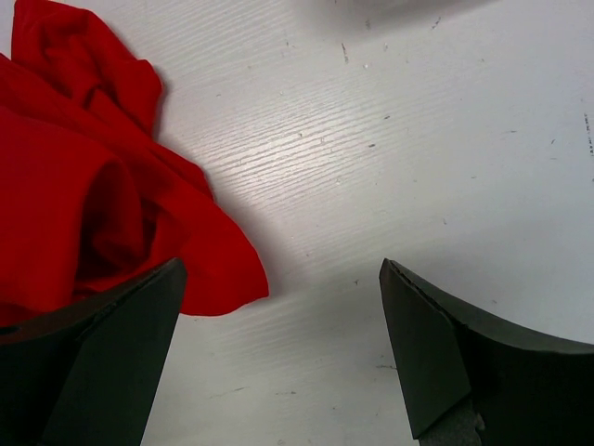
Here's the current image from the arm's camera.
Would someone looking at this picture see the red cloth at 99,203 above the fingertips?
Yes.
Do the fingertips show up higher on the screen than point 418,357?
Yes.
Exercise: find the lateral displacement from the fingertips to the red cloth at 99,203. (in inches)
4.3 inches to the left.
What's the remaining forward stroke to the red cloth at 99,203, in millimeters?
~60 millimeters.
